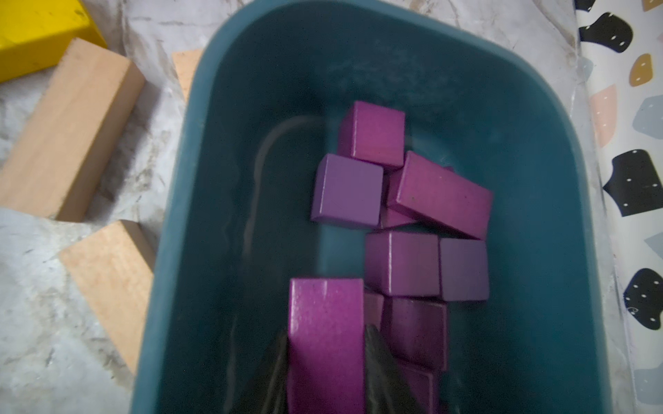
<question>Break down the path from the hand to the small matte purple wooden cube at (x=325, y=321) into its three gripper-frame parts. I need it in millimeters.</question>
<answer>left by 1 millimetre / up by 13 millimetres / back by 3 millimetres</answer>
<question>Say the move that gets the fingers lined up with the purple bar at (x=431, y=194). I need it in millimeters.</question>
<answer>right by 55 millimetres / up by 37 millimetres</answer>
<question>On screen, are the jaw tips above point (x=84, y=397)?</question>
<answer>yes</answer>
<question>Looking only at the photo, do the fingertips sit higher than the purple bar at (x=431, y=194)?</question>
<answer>no</answer>
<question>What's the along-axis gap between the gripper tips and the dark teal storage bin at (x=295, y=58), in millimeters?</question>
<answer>52 millimetres</answer>
